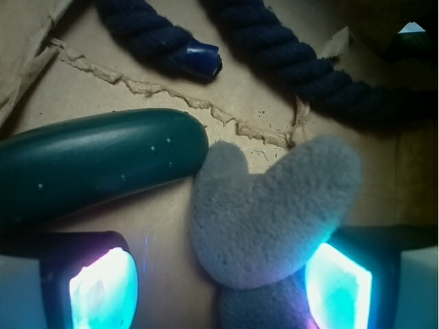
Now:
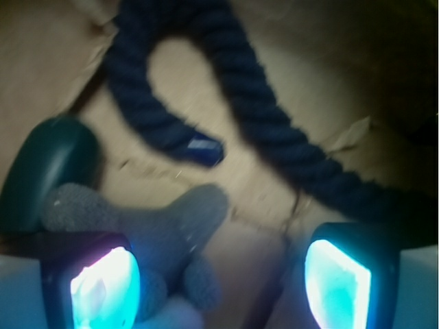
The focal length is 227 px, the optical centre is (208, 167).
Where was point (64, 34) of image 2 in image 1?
out of view
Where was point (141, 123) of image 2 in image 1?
[136, 26]
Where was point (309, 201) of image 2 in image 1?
[307, 110]
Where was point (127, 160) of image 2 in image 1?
[121, 75]
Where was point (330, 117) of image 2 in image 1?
[311, 37]
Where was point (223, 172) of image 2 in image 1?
[221, 86]
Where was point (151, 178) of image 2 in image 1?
[149, 92]
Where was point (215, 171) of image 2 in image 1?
[213, 86]
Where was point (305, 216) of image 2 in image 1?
[306, 124]
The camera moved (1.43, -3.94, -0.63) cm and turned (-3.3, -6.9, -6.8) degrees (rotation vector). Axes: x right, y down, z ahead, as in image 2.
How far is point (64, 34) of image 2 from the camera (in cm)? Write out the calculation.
Same point in image 1: out of view, so can't triangulate
Estimated depth ≈ 8.4 cm
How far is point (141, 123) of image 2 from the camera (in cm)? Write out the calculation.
Same point in image 1: (136, 26)
Lens distortion: too large to triangulate
Estimated depth ≈ 8.1 cm
